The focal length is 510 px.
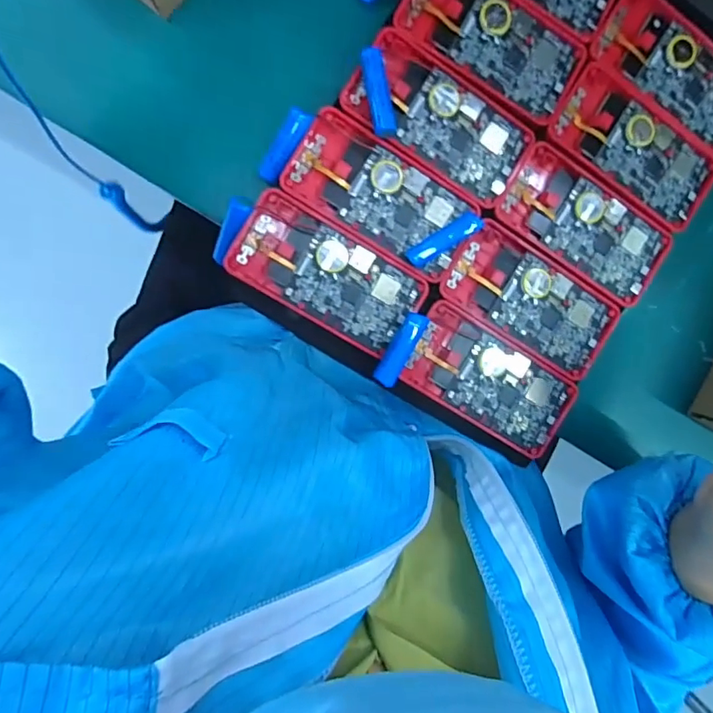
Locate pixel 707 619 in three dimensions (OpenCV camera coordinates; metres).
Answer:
(0.193, 0.143, 0.254)

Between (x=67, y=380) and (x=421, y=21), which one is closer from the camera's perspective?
(x=421, y=21)

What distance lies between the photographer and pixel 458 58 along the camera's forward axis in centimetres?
33.0

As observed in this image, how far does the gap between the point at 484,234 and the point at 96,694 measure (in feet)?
0.994

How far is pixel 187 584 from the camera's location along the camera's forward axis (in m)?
0.190

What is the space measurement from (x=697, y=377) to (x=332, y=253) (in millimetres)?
297

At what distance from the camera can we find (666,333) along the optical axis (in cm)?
37.2

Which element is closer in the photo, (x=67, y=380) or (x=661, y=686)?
(x=661, y=686)

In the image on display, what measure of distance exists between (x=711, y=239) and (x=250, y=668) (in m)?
0.408

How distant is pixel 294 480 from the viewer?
0.745 feet

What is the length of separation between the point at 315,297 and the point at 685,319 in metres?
0.285

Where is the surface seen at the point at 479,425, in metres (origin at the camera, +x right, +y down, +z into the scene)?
(0.090, 0.048, 0.349)

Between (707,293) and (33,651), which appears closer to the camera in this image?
(33,651)

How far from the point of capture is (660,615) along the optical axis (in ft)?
0.848

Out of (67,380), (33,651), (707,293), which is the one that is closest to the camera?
(33,651)

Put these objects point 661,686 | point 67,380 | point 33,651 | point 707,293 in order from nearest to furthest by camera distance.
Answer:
point 33,651 → point 661,686 → point 707,293 → point 67,380

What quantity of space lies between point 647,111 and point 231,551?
1.236 feet

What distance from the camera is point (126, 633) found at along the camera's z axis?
175mm

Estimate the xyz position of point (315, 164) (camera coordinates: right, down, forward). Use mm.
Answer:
(-23, -126, 337)

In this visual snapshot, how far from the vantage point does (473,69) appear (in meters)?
0.331

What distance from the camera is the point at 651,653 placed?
300mm

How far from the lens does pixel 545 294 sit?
34.1cm

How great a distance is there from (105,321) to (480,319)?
388mm
